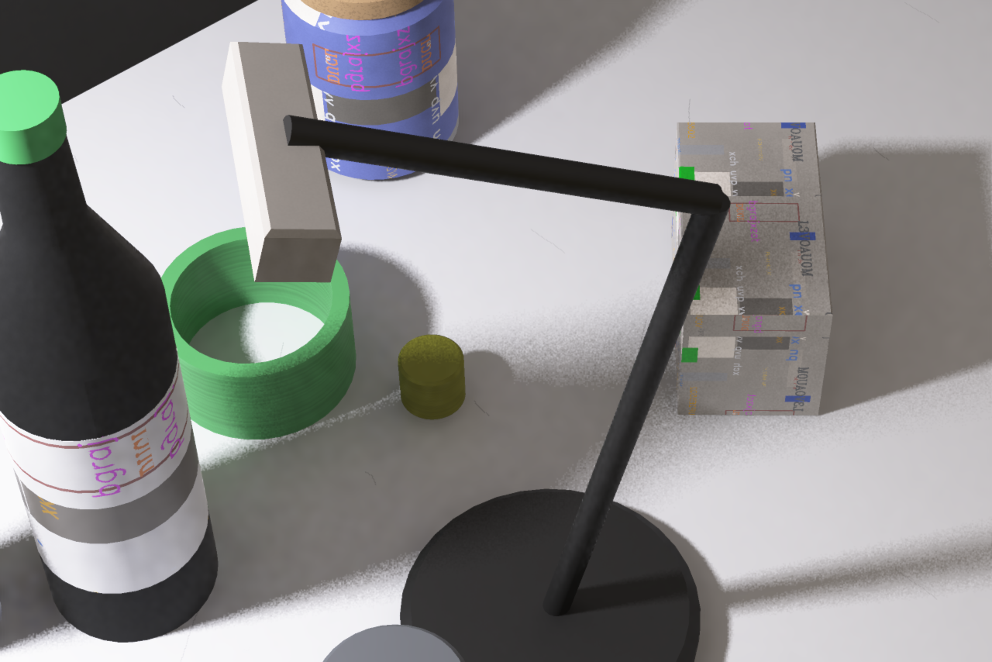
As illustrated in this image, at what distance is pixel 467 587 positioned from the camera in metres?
1.036

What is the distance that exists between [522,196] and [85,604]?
323mm

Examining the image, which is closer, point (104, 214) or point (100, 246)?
point (100, 246)

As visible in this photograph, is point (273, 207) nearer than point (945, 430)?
Yes

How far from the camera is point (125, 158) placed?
122.6cm

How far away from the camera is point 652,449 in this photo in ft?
3.619

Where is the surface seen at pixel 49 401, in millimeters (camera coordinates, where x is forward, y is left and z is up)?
(906, 171, -27)

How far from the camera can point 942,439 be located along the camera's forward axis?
1.104m

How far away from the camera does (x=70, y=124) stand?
124.3cm

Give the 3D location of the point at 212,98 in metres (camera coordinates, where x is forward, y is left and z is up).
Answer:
(1.253, 0.150, 0.124)

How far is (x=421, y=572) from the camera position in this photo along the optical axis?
1.041m

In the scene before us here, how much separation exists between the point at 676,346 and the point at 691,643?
0.555 feet

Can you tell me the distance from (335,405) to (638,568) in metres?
0.175

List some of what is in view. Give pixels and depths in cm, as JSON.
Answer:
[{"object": "box", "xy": [756, 273], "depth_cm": 107.0}, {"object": "cylinder", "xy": [432, 377], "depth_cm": 109.6}]

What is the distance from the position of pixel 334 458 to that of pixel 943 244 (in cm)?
32.5

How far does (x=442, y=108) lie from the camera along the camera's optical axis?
1192 mm

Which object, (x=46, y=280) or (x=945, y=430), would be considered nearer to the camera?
(x=46, y=280)

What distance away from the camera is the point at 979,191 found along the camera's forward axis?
3.941 feet
